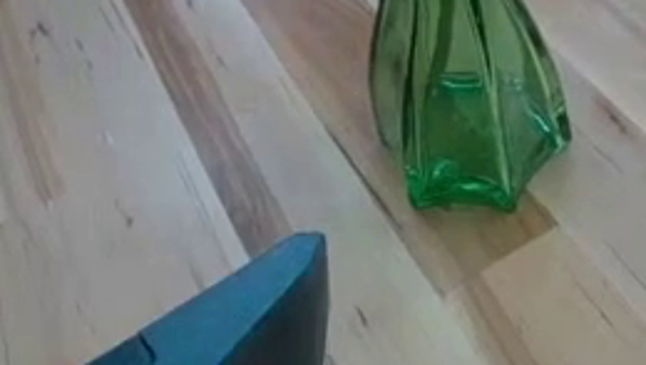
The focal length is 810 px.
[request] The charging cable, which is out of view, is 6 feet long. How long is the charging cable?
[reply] The charging cable is 6 feet long.
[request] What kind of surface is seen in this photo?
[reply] It is a wooden surface made of light and darker brown strips.
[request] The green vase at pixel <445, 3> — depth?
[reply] From where the picture was taken, the green vase at pixel <445, 3> is about 8.4 inches away.
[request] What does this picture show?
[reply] A green, see-through glass vase or bottle stands on a wooden surface, with a dark blue gripper finger reaching in from the bottom edge.
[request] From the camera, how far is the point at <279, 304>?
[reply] Along the camera's viewing axis, the point at <279, 304> is 3.4 inches out.
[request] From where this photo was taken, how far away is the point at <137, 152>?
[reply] The camera depth at the point at <137, 152> is 12.4 inches.
